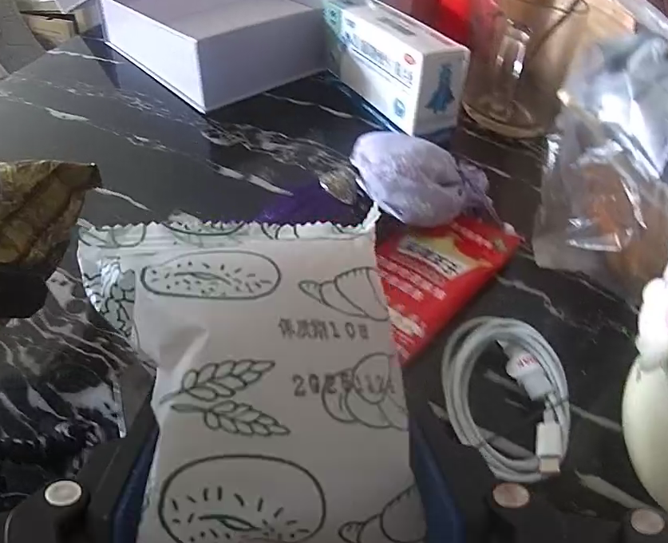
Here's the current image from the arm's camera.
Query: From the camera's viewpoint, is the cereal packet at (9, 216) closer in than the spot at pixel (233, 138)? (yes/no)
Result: yes
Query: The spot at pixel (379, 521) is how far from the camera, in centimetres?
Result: 8.2 centimetres, roughly.
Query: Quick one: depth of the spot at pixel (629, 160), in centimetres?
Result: Estimated at 17.1 centimetres.
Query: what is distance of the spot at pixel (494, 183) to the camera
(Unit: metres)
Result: Its depth is about 0.298 metres.
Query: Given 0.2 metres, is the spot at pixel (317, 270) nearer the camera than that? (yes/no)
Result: yes
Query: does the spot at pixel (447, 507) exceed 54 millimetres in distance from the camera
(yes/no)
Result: yes
